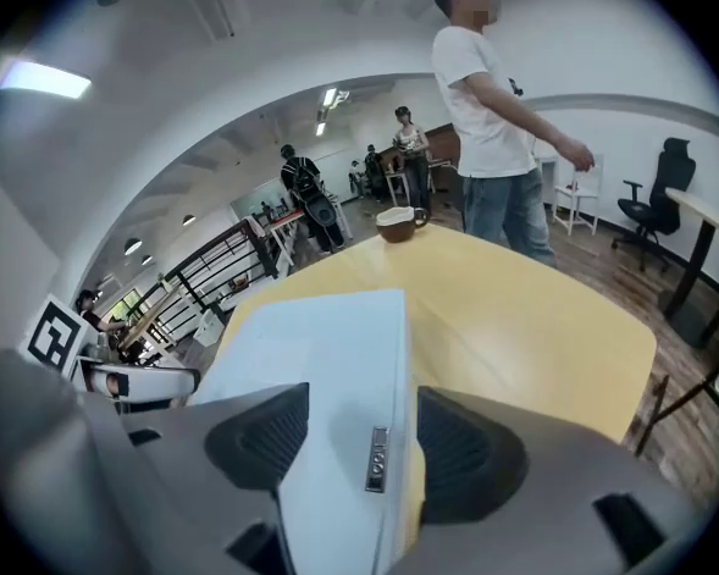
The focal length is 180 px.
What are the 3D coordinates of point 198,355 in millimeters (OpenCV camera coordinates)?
(-2174, 899, 1910)

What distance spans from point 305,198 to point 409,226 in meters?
2.336

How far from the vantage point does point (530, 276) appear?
9.21 inches

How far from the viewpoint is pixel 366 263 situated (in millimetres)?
461

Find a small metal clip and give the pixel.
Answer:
(377, 459)

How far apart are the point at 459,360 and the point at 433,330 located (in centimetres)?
5.7

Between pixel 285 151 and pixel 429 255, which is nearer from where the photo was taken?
pixel 429 255

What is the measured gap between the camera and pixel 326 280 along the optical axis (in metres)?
0.466

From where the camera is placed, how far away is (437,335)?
0.228 meters

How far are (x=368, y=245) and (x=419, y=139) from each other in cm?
260.9

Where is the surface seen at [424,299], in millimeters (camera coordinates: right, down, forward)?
(106, 20, 290)

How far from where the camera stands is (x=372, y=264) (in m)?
0.444

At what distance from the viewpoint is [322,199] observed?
2.406 m

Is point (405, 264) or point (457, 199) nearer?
point (405, 264)

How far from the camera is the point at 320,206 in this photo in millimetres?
2430

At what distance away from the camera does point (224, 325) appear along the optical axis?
87.31 inches

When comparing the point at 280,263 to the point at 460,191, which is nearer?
the point at 460,191

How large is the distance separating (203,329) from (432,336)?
263.3 centimetres
